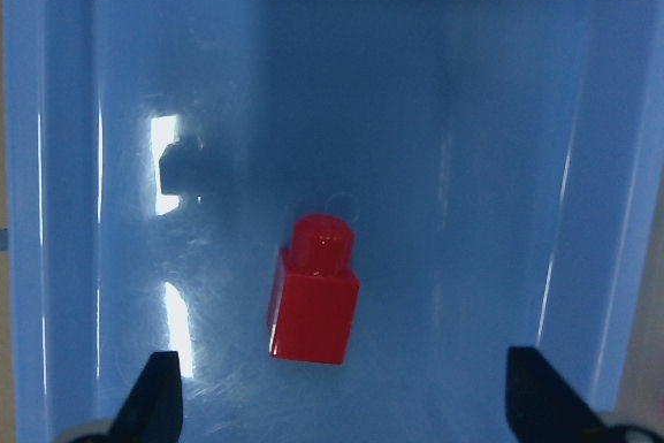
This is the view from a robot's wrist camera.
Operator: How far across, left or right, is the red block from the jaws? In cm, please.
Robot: 0.5 cm left.
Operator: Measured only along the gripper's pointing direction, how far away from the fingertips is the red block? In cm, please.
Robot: 5.8 cm.
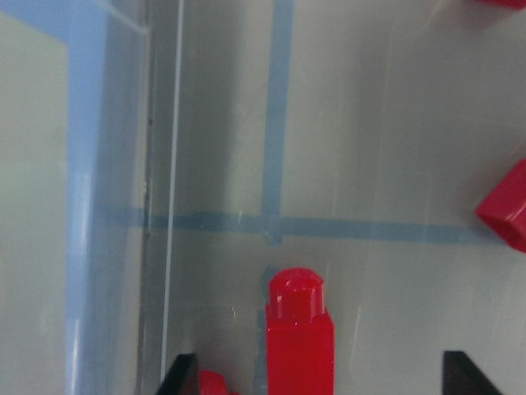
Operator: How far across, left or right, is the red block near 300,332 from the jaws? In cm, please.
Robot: 0.6 cm left.
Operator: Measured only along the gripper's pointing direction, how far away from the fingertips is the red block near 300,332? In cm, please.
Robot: 2.2 cm.
